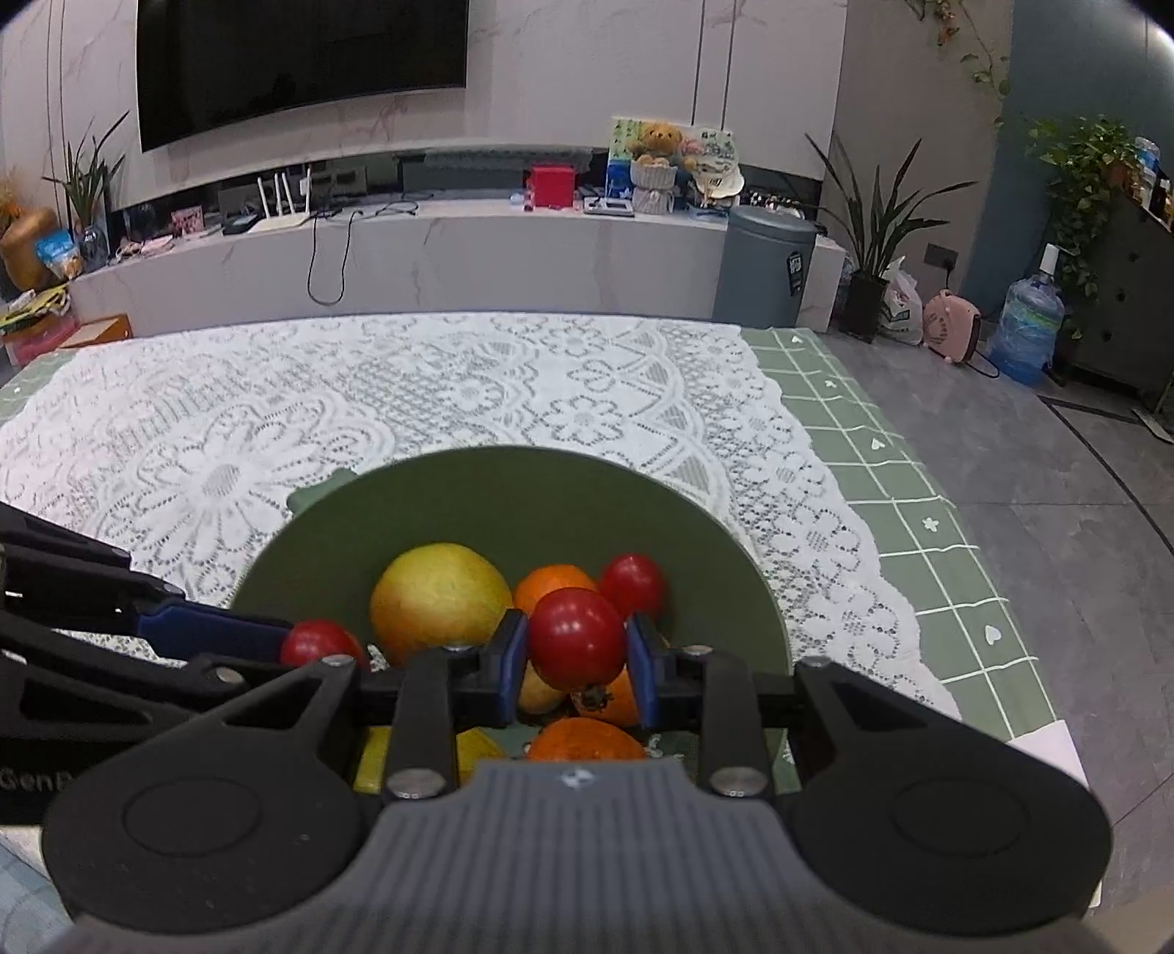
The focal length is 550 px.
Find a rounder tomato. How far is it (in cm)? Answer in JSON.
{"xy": [577, 641], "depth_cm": 14.0}
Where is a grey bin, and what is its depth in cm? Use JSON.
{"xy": [768, 246], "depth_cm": 125.4}
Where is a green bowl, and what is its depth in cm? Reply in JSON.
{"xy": [527, 508], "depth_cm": 25.0}
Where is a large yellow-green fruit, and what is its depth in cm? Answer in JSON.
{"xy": [438, 594], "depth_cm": 20.6}
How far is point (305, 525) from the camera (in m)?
0.205
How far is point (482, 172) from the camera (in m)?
1.574
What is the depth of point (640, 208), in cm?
151.6
